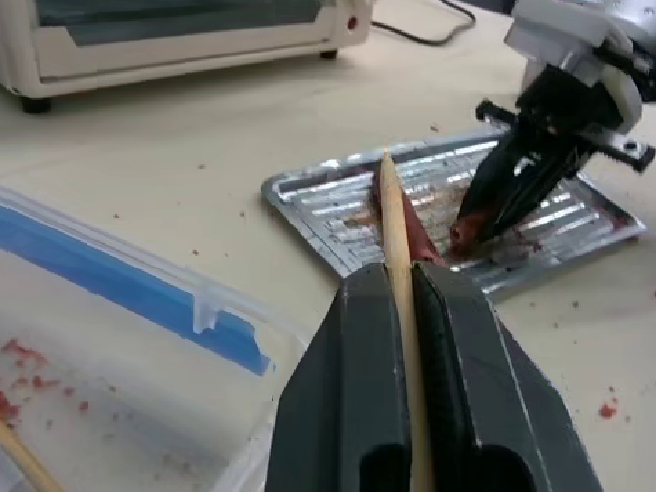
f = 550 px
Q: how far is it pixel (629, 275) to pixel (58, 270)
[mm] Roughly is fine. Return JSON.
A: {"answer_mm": 295}
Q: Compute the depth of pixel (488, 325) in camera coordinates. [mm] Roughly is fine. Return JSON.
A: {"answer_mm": 71}
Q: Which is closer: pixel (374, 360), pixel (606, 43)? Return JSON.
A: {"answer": "pixel (374, 360)"}
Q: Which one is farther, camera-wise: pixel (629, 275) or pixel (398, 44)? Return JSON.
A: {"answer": "pixel (398, 44)"}
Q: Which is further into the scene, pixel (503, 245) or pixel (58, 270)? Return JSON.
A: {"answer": "pixel (503, 245)"}
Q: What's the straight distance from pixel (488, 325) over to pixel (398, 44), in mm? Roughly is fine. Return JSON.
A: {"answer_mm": 588}
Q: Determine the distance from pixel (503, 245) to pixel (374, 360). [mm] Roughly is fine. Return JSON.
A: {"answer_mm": 267}
